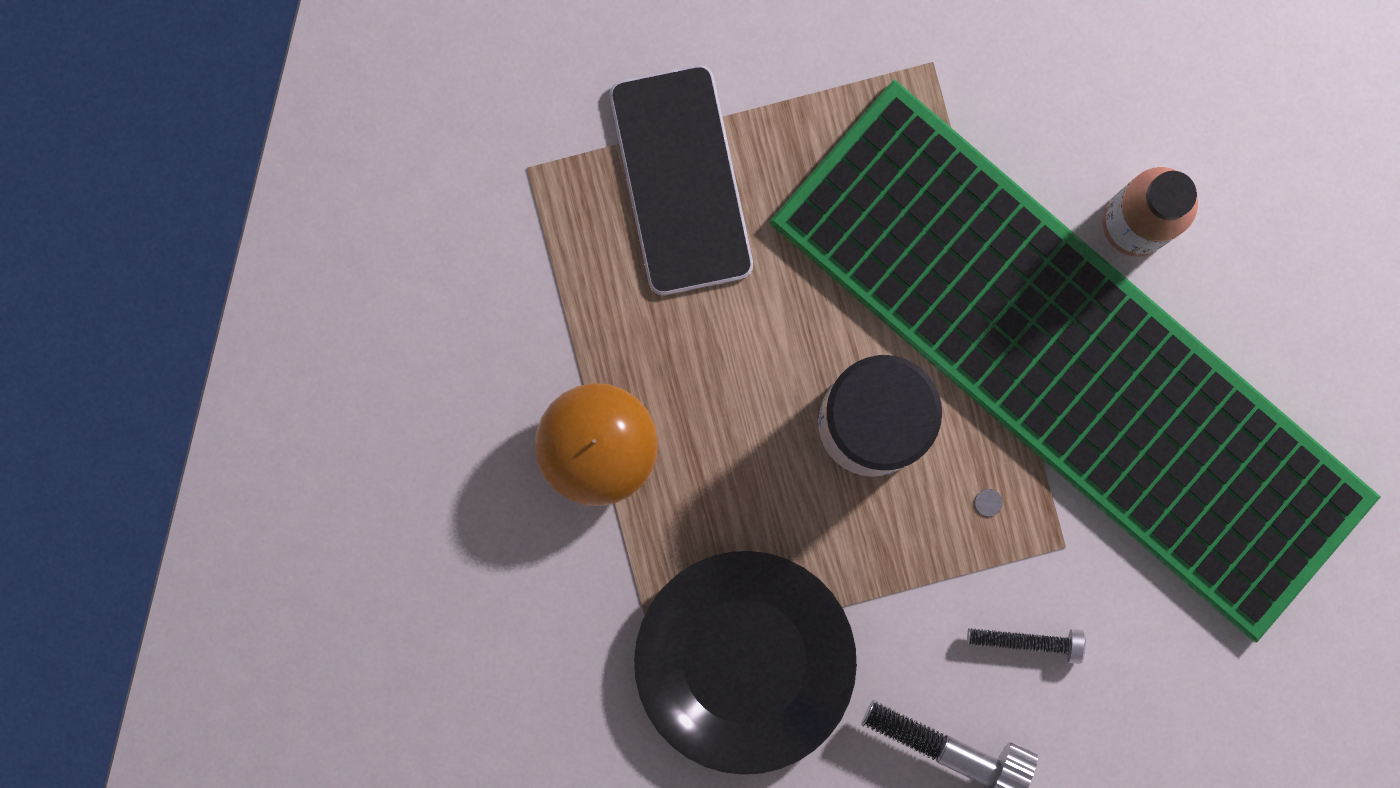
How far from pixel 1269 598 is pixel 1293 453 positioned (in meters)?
0.099

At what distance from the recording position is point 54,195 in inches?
101.71

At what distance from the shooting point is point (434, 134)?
175.2cm

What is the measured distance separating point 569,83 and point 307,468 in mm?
318

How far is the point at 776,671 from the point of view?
1.722 metres

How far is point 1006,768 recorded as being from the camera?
1.679 meters

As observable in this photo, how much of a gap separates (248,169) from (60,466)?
0.353 metres

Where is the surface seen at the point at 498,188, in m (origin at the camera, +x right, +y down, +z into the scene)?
(-0.138, -0.141, 1.749)

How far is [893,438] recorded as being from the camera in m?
1.627

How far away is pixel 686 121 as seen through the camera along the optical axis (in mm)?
1743

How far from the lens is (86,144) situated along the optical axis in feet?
8.488

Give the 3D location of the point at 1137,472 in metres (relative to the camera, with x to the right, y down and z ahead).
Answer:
(0.295, 0.053, 1.720)

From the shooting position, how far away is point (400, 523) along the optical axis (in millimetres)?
1733

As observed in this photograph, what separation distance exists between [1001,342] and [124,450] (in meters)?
1.151
